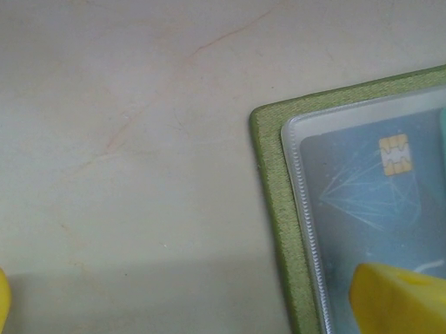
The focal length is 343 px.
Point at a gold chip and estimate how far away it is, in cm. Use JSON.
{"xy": [393, 155], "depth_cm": 10.5}
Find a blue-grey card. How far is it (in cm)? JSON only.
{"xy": [368, 200], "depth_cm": 10.5}
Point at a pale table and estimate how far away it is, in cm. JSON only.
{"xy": [67, 104], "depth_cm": 10.5}
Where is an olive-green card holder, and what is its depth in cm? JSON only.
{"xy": [277, 234], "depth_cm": 10.7}
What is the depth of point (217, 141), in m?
0.106
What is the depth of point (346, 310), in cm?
10.6
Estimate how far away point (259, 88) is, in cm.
10.5
